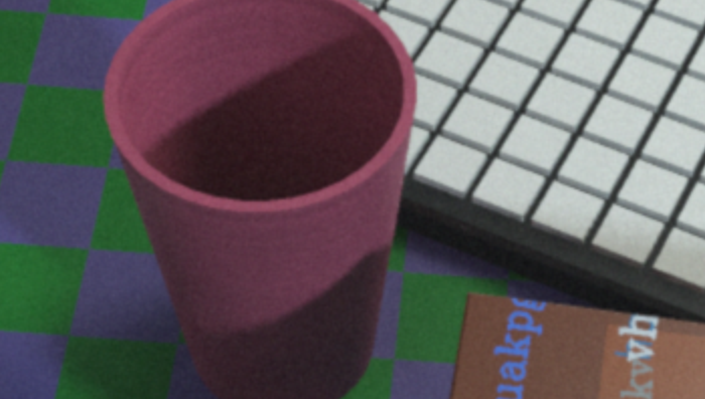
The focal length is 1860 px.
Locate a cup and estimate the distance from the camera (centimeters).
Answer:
(268, 131), 50.4 centimeters

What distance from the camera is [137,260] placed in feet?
1.802

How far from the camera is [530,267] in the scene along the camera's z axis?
536 millimetres

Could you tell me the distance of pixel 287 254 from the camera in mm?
442

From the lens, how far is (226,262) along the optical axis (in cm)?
44.6

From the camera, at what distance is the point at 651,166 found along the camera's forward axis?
0.547 meters

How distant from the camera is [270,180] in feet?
1.695
